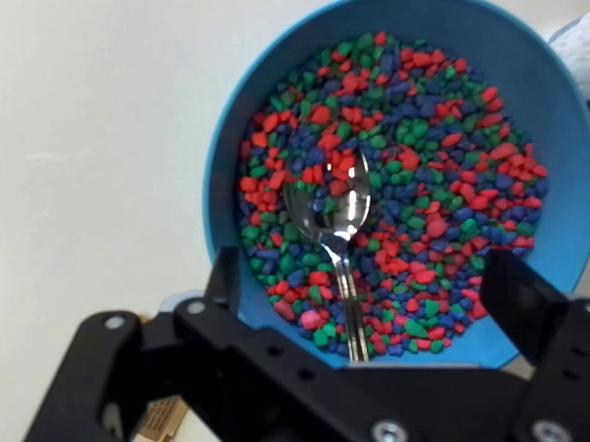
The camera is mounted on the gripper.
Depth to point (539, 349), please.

13.1 centimeters

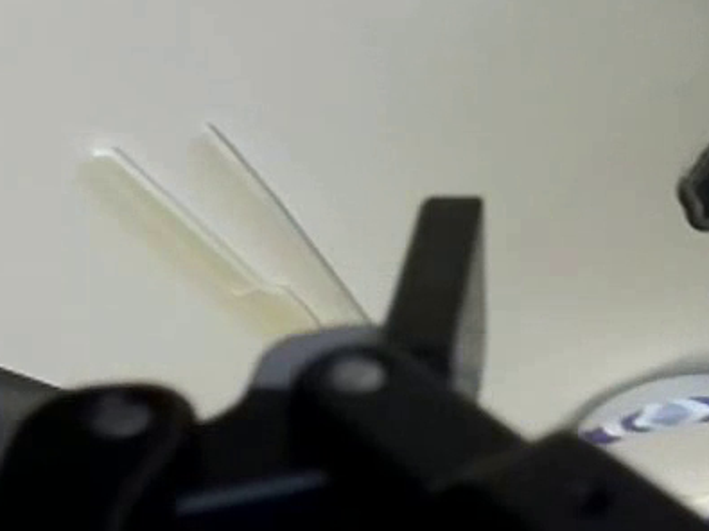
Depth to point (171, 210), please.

46.4 centimeters

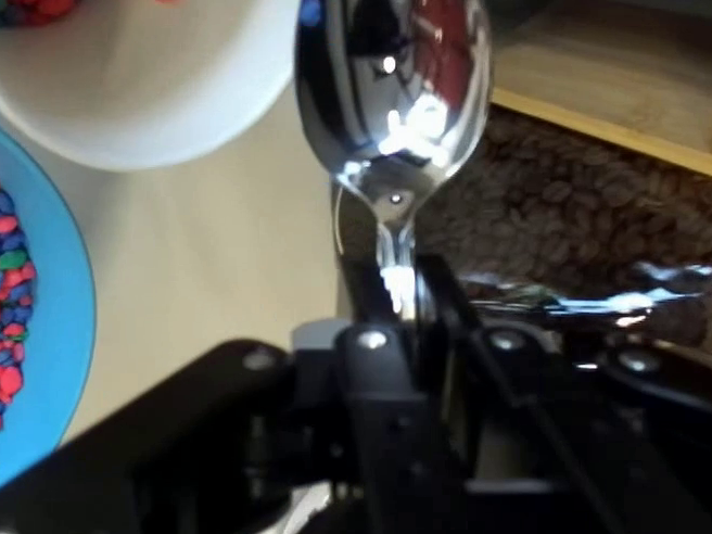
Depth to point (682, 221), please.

30.3 centimeters

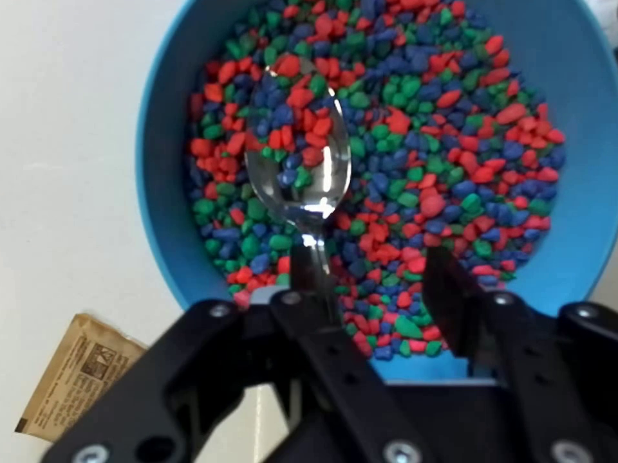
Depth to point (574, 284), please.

18.1 centimeters

